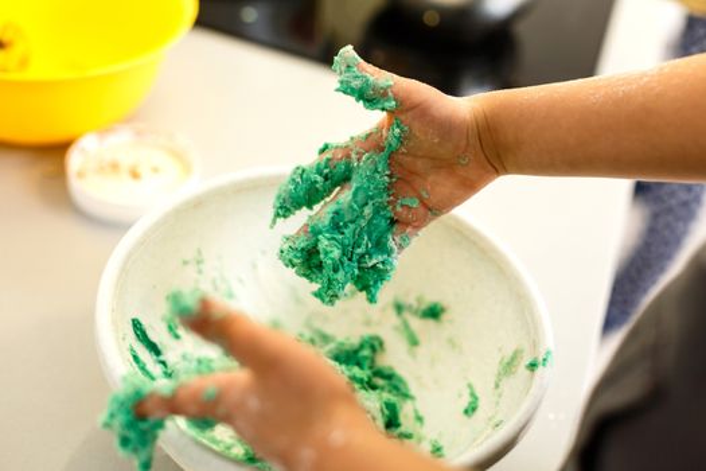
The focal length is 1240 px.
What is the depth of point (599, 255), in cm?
84.5
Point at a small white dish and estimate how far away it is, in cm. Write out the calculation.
Position in the image: (128, 171)
Edges: (66, 180), (197, 159)
Span in the image = sqrt((197 - 66)^2 + (180 - 159)^2) = 133 px
Actual span: about 9.0 cm
Distance = focal length * actual span / span in the image = 1240 * 9.0 / 133 = 83.9 cm
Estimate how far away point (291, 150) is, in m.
0.901
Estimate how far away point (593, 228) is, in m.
0.868
